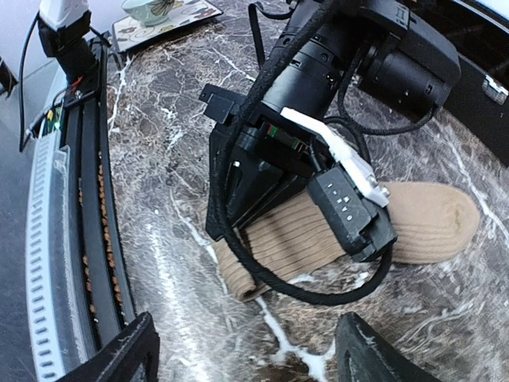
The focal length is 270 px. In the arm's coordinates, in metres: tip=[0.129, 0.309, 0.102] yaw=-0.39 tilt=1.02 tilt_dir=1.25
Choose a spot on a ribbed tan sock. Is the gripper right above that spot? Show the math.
Ribbed tan sock: pixel (435, 218)
Spot straight below the gripper: (262, 337)
Offset right in the picture ≈ 0.156 m
Offset up in the picture ≈ 0.081 m
Picture right, in the arm's axes = (cos(yaw), sin(yaw)) = (cos(-0.39), sin(-0.39)) = (0.925, -0.380)
Picture up, in the arm's axes = (-sin(yaw), cos(yaw)) = (0.380, 0.925)
Move = offset right × picture right + offset up × picture up = 0.156 × (0.925, -0.380) + 0.081 × (0.380, 0.925) = (0.175, 0.016) m
New position = tip + move = (0.129, 0.309) + (0.175, 0.016) = (0.304, 0.325) m
Length of the move = √(0.175² + 0.016²) = 0.176 m
Lined up (within 0.02 m)? 0.176 ≥ 0.02, so no
